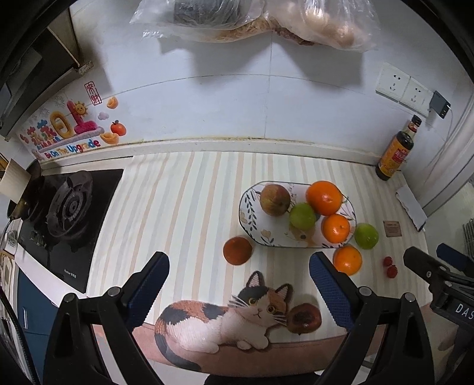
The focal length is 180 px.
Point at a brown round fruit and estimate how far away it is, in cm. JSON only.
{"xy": [237, 249], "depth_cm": 31.3}
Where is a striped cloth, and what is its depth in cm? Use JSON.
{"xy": [175, 203], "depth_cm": 41.8}
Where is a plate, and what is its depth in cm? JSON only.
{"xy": [267, 230], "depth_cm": 37.0}
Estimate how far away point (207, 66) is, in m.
0.292
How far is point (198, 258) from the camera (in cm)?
35.2
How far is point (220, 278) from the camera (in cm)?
33.0
